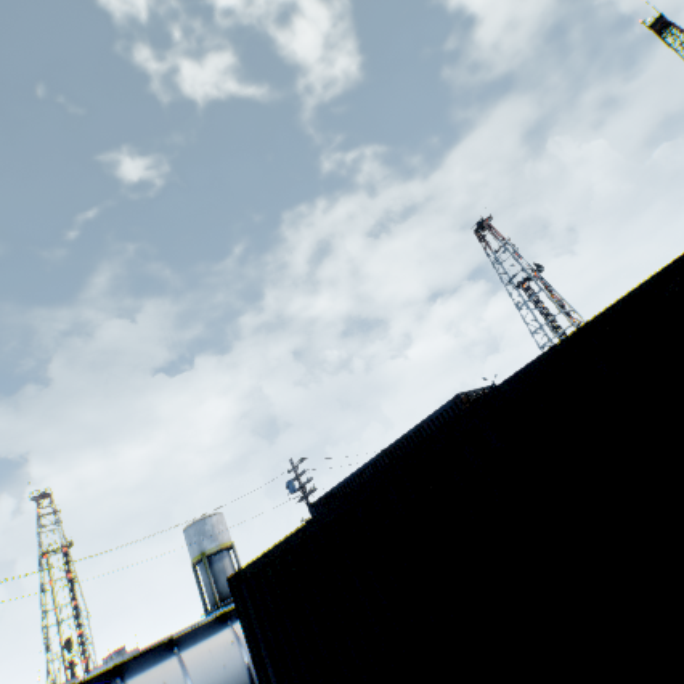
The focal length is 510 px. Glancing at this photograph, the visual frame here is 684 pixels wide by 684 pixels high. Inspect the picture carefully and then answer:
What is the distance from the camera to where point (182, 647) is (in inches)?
582

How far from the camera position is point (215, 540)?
2028 inches

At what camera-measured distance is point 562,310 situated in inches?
2669

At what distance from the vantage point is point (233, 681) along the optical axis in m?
14.8

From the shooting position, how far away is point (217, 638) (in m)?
15.3

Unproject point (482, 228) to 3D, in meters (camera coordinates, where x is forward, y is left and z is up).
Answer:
(76.80, -21.37, 17.50)

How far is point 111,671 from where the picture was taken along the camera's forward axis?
548 inches

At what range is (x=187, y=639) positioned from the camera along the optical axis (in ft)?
49.3

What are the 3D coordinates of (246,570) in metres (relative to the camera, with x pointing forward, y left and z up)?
(8.15, 1.44, -3.39)

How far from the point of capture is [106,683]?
13.5 m

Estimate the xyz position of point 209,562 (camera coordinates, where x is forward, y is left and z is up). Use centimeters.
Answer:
(5101, 1251, -2052)

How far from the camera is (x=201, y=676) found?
14.4m
